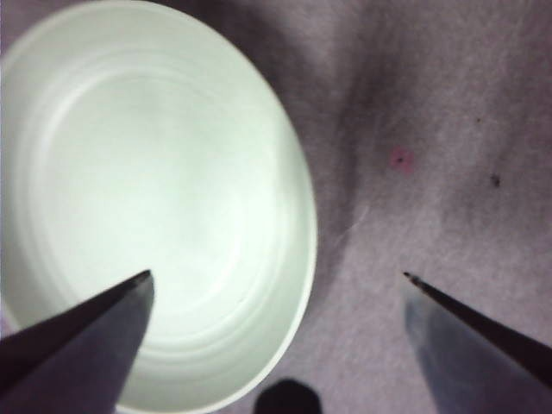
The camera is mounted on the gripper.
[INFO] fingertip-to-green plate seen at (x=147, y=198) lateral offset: 7.4 centimetres left
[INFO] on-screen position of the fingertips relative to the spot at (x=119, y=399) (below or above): above
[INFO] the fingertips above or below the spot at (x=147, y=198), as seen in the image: below
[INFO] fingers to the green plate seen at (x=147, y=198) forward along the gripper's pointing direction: 9.4 centimetres
